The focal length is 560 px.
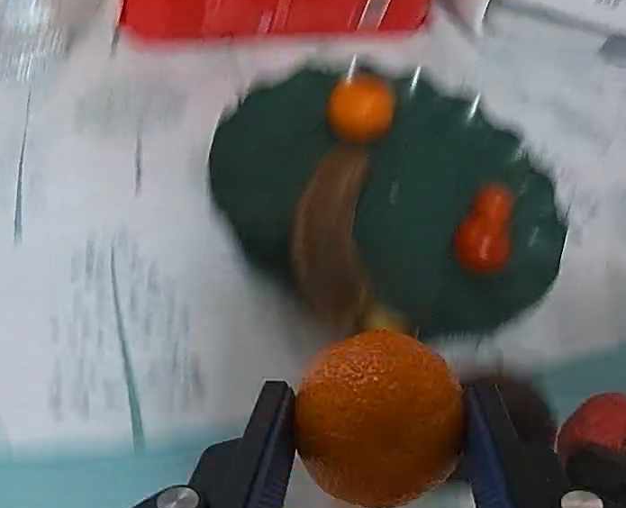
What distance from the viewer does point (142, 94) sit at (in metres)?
0.40

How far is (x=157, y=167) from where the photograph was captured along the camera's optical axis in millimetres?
358

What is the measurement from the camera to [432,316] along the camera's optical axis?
0.31 metres

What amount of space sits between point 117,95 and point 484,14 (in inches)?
14.08

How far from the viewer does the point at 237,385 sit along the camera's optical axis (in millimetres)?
281

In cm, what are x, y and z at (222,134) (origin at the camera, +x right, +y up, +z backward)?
(-5.9, 7.7, -35.0)

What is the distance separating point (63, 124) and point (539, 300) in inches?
14.03

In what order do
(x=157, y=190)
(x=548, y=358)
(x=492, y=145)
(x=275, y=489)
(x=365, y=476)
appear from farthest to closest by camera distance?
(x=492, y=145)
(x=157, y=190)
(x=548, y=358)
(x=365, y=476)
(x=275, y=489)

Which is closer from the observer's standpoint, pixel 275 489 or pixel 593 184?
pixel 275 489

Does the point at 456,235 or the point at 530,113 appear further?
the point at 530,113

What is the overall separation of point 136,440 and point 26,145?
22.5cm

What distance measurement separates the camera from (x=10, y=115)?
1.194 ft

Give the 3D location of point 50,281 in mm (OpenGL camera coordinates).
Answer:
(-152, -15, -296)

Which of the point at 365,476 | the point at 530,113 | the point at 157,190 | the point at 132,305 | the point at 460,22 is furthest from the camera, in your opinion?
the point at 460,22

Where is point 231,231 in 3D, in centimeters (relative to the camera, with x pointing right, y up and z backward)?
(-4.5, 1.3, -30.4)

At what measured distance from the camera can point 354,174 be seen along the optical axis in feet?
1.09

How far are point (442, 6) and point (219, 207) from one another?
15.91 inches

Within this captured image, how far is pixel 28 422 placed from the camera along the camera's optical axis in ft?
0.81

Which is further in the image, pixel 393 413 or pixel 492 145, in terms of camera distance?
pixel 492 145

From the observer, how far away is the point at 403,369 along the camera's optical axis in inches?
4.56

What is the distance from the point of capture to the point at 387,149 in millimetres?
394

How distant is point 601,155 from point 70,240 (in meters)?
0.45
